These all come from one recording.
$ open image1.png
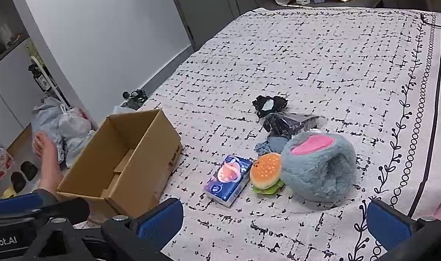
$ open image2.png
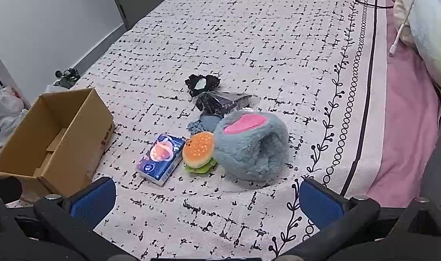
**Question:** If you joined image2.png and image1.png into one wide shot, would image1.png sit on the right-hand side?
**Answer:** no

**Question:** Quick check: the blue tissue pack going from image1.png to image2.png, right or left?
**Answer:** left

